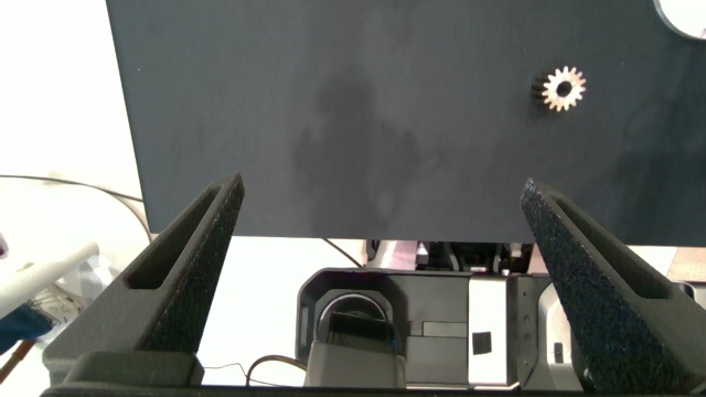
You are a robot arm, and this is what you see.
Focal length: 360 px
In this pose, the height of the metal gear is one inch.
